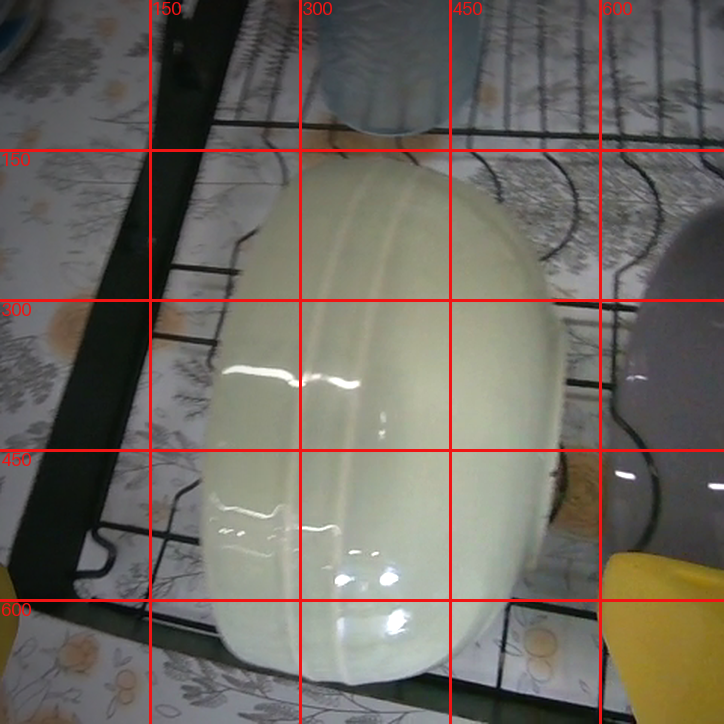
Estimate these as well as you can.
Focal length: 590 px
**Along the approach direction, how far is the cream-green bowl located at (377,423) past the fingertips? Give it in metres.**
about 0.028 metres

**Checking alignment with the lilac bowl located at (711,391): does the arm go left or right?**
right

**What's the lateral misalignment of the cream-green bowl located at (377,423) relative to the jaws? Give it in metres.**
right: 0.014 metres

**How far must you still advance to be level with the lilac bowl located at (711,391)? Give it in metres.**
about 0.113 metres

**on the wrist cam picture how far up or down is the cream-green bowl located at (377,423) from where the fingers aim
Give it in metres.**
up: 0.013 metres

